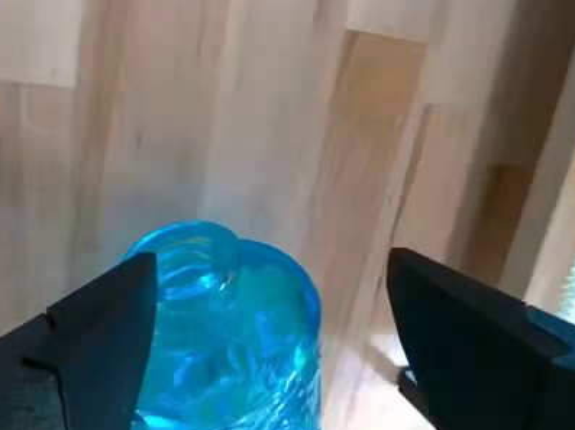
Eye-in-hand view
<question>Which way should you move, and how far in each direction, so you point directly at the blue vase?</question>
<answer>1.0 cm left and 3.2 cm down.</answer>
